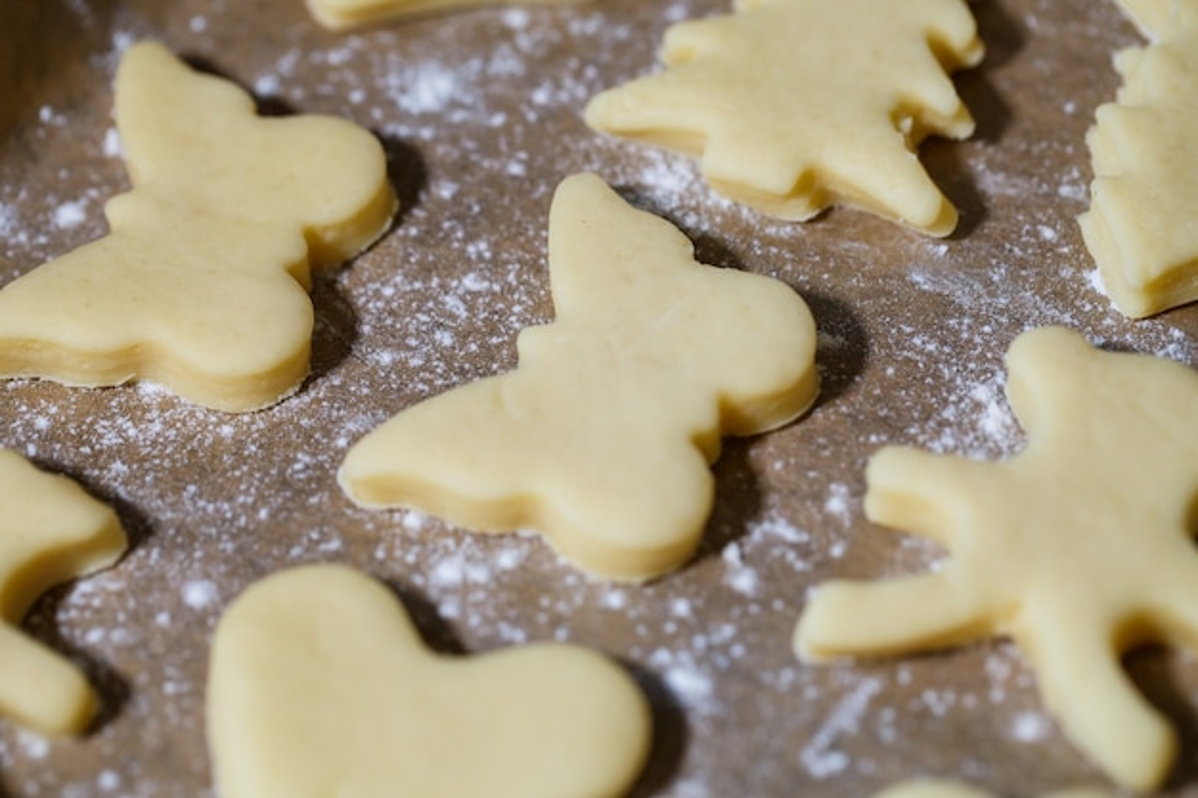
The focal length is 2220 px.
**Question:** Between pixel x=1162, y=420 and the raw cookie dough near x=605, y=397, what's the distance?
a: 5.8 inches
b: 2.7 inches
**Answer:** b

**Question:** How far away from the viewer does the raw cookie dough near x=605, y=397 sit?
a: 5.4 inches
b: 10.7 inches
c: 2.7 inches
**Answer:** b

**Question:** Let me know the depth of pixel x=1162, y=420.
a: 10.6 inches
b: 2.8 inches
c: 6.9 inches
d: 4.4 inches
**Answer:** a

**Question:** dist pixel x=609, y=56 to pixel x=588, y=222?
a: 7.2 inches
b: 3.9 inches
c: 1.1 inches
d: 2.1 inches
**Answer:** d

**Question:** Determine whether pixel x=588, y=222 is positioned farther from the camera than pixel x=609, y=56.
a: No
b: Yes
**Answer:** a

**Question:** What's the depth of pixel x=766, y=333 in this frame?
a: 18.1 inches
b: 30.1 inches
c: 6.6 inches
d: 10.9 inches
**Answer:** d

